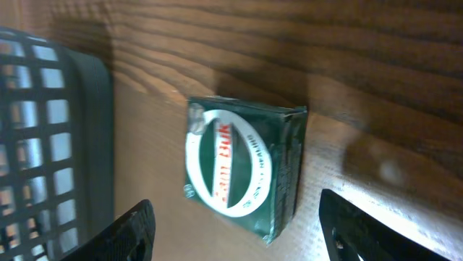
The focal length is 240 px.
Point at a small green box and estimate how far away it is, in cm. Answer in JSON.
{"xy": [244, 141], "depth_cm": 11.0}
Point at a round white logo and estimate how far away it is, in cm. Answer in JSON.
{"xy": [256, 194], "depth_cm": 11.1}
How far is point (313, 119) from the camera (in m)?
0.11
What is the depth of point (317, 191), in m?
0.12
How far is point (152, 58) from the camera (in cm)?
19.1
